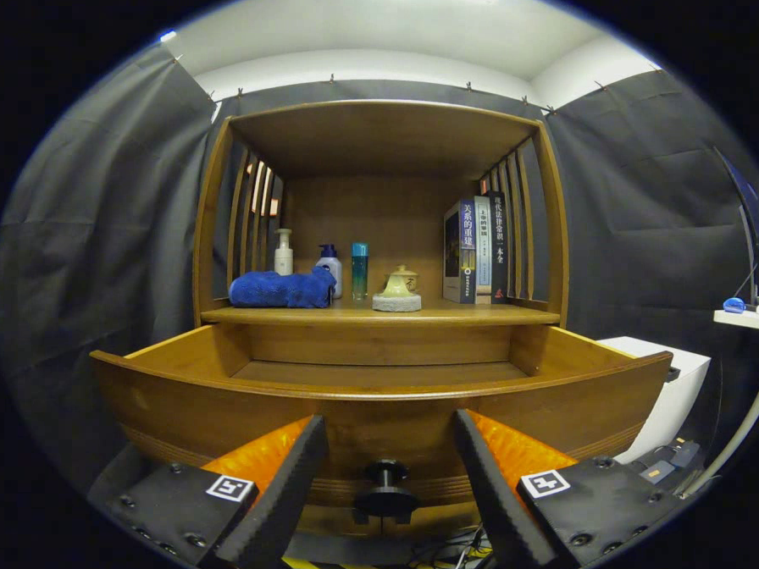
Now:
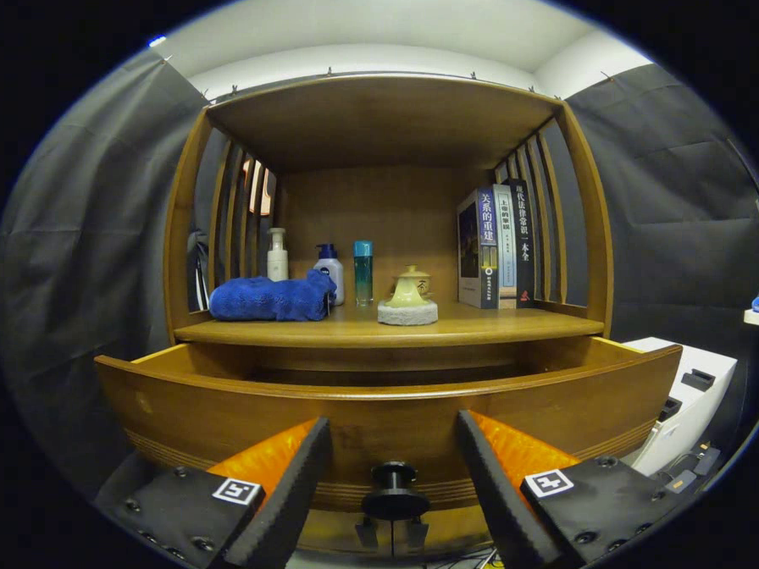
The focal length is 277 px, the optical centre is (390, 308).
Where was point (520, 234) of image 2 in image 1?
[496, 239]
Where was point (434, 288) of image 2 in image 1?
[420, 285]
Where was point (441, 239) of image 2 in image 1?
[429, 242]
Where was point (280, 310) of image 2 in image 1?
[292, 298]
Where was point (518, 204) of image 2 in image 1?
[495, 214]
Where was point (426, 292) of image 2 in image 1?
[414, 289]
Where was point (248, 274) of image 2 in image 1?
[259, 269]
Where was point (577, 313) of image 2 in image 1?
[539, 307]
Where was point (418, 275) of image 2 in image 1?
[408, 274]
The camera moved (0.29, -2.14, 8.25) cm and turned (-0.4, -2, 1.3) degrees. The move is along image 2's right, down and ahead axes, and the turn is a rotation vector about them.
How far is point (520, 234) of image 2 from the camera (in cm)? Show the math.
Match in image 1: (496, 239)
Lens distortion: too large to triangulate
Depth ≈ 44.7 cm
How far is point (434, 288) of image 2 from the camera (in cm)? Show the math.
Match in image 1: (420, 285)
Lens distortion: small
With the camera's turn undone = (420, 285) rotated by (0.4, 2, -1.3) degrees = (429, 282)
Shift in y = 282 - 288 = -6 px, too small to triangulate
Depth ≈ 64.6 cm
